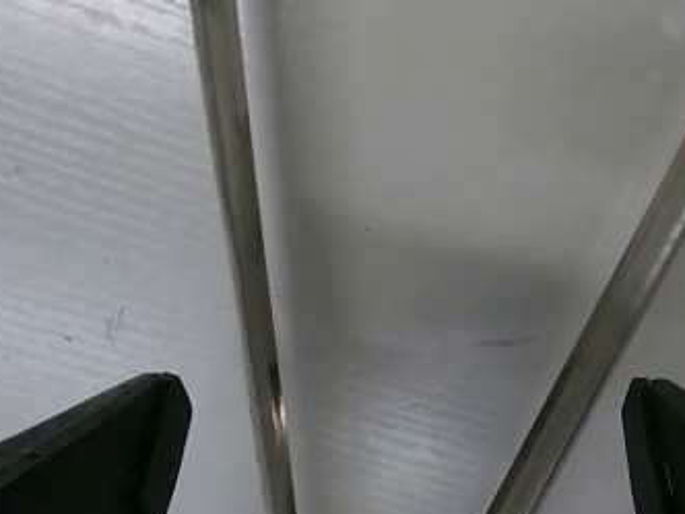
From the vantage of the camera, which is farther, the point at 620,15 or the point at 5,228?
the point at 5,228

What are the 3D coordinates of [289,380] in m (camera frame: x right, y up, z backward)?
(-0.012, -0.028, -0.184)

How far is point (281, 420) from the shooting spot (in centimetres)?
18.7

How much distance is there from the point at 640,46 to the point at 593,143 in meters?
0.021

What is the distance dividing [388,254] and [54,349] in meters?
0.078

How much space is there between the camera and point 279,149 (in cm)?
17.2

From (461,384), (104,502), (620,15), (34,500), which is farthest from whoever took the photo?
(461,384)

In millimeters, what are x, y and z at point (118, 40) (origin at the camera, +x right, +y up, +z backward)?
(-44, 43, -169)

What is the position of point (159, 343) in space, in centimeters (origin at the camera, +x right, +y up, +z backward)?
(-4.0, -1.9, -18.5)

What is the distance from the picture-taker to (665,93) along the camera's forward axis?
16.2 cm

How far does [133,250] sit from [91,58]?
0.040 metres

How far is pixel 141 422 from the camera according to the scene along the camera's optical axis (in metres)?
0.140

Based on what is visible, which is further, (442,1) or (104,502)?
(442,1)

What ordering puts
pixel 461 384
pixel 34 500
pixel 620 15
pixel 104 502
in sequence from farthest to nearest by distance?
pixel 461 384 → pixel 620 15 → pixel 104 502 → pixel 34 500

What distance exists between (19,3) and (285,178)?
62 millimetres

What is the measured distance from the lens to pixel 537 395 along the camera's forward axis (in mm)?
180

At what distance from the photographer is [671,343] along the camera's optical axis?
0.572 ft

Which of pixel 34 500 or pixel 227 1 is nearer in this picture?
pixel 34 500

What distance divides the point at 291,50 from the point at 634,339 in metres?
0.096

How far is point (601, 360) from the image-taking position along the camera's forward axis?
17.7cm

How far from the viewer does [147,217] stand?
178mm

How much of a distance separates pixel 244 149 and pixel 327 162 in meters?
0.017

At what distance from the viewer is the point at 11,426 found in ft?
0.634
